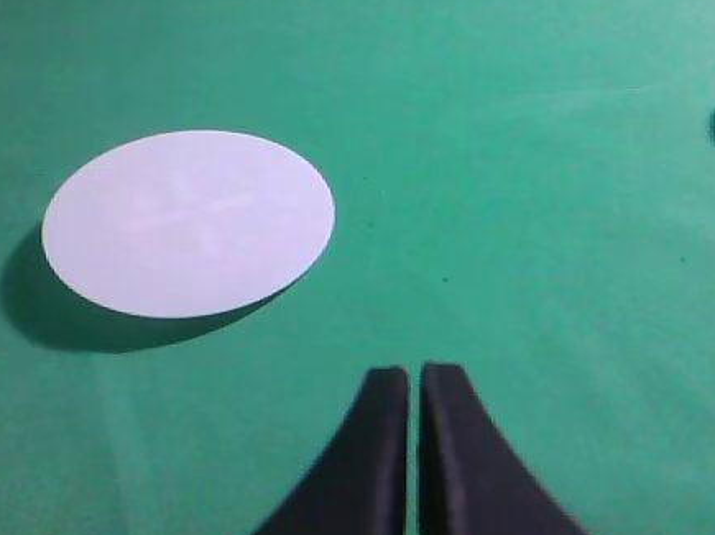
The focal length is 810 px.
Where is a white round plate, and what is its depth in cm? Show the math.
Position in the image: (181, 225)
Edges: (43, 224), (332, 224)
Span in the image = 332 - 43 = 289 px
Physical span ≈ 11.8 cm
Distance from the camera = focal length * physical span / span in the image = 810 * 11.8 / 289 = 33.1 cm
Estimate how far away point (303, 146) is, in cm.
39.2
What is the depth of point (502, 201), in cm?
35.0
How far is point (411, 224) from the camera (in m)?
0.342
